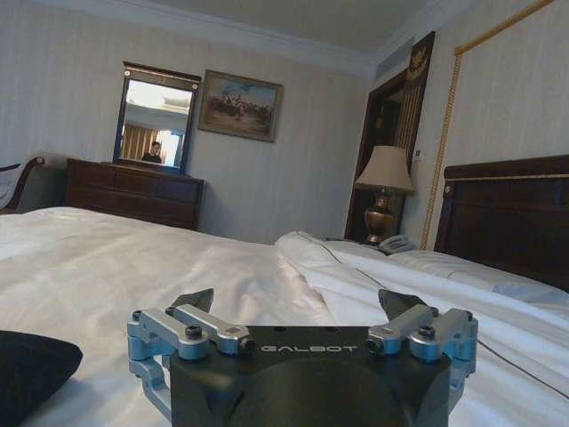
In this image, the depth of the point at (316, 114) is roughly 3.72 metres.
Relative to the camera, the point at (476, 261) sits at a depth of 1.79 metres.
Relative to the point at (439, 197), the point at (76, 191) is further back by 0.73 metres.
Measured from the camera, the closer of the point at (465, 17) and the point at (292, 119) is the point at (465, 17).
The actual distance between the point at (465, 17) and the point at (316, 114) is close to 1.69 metres.
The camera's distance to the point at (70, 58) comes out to 3.32 metres.
